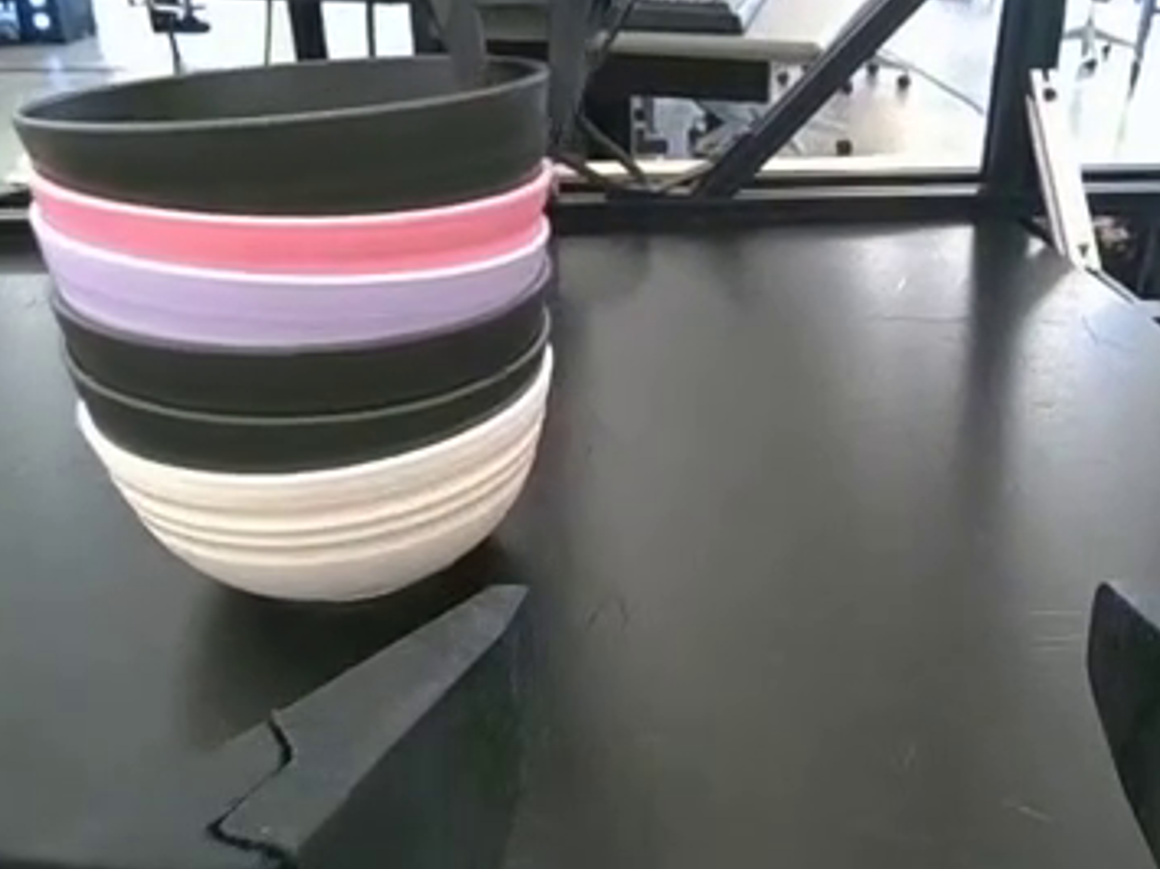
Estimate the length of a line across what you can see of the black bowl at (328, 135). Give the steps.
True size ≈ 12.4 cm
Edges: (28, 150), (544, 129)
Size in pixels = √((544 − 28)² + (150 − 129)²) = 516 px
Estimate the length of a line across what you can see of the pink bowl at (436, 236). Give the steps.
True size ≈ 12.0 cm
Edges: (54, 227), (544, 221)
Size in pixels = √((544 − 54)² + (227 − 221)²) = 490 px
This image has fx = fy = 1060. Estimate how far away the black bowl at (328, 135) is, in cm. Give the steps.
Depth = focal length × true size ÷ size in pixels = 1060 × 12.4 ÷ 516 = 25.5 cm
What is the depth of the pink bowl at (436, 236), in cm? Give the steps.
Depth = focal length × true size ÷ size in pixels = 1060 × 12.0 ÷ 490 = 26.0 cm
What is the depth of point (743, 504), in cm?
42.1
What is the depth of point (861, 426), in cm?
48.2
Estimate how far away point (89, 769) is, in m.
0.29
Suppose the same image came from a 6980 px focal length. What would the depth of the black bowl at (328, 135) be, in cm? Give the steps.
Depth = focal length × true size ÷ size in pixels = 6980 × 12.4 ÷ 516 = 167.7 cm
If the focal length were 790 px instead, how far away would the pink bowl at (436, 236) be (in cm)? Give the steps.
Depth = focal length × true size ÷ size in pixels = 790 × 12.0 ÷ 490 = 19.3 cm
